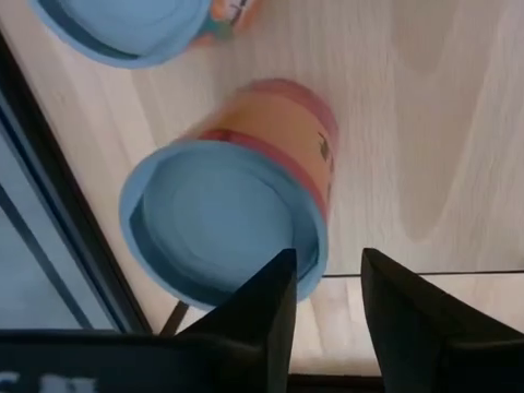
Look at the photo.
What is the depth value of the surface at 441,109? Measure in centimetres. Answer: 14.8
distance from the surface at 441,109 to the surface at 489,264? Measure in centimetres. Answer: 8.9
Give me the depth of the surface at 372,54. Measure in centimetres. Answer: 14.6
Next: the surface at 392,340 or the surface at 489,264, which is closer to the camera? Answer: surface at 392,340
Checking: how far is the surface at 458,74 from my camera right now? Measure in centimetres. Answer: 14.1
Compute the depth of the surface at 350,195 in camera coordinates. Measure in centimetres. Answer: 17.8
